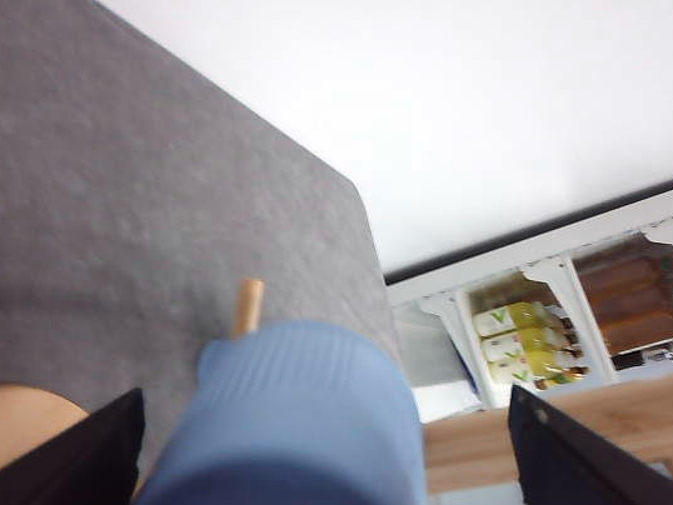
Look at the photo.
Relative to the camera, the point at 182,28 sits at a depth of 0.568 m.
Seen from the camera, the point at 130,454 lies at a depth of 0.113 m.
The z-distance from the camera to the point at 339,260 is 0.825 m.
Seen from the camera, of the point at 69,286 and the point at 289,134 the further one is the point at 289,134.
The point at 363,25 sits 0.634 m from the camera.
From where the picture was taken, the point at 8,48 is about 0.403 m away.
